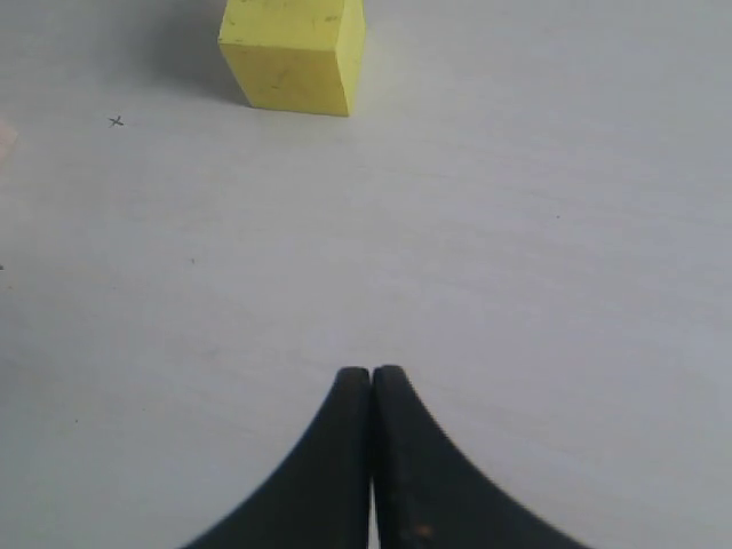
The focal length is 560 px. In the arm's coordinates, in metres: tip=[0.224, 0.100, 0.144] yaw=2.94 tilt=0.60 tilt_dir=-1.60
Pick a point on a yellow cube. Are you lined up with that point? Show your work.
Yellow cube: pixel (293, 52)
Where the gripper would land if lowered straight down: (398, 397)
Offset right in the image ≈ -0.050 m
Offset up in the image ≈ 0.165 m
Image right, in the arm's axes = (cos(yaw), sin(yaw)) = (cos(2.94), sin(2.94)) = (-0.980, 0.200)
Image up, in the arm's axes = (-sin(yaw), cos(yaw)) = (-0.200, -0.980)
Move = offset right · image right + offset up · image up = -0.050 · (-0.980, 0.200) + 0.165 · (-0.200, -0.980) = (0.016, -0.172) m
New position = tip + move = (0.224, 0.100) + (0.016, -0.172) = (0.240, -0.072) m
Distance to move = √(0.016² + (-0.172)²) = 0.173 m
Lined up (within 0.02 m)? 0.173 ≥ 0.02, so no
